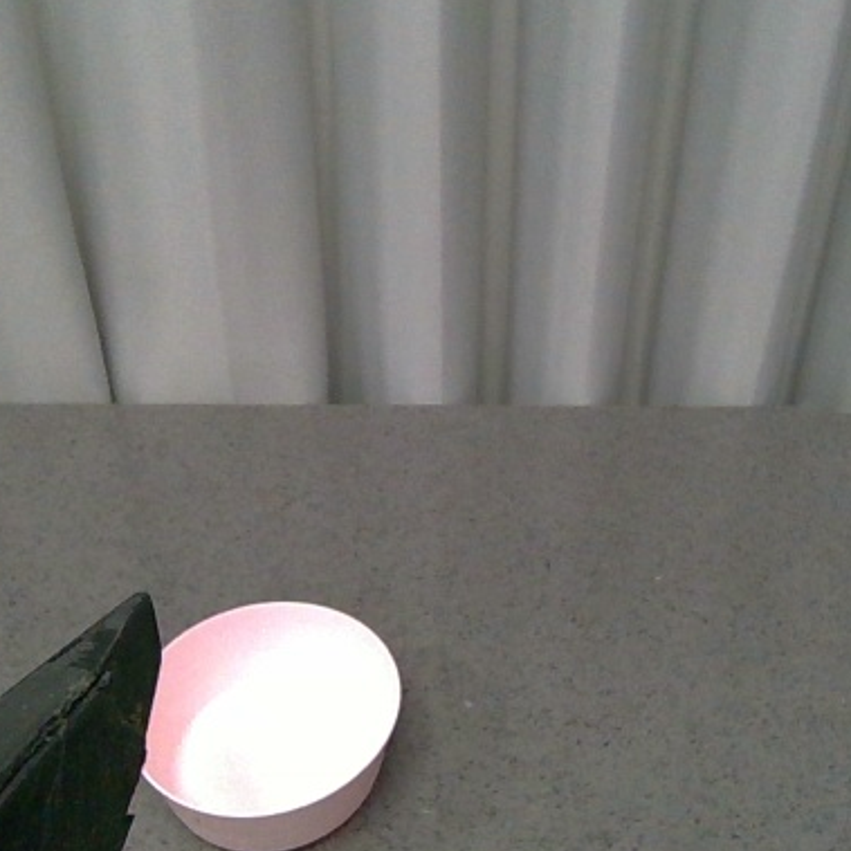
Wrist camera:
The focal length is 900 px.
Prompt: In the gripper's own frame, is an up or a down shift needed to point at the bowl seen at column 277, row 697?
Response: Go down.

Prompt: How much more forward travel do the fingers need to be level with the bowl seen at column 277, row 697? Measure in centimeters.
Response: 24.7 cm or so.

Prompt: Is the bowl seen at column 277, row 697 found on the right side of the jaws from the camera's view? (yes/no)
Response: No.

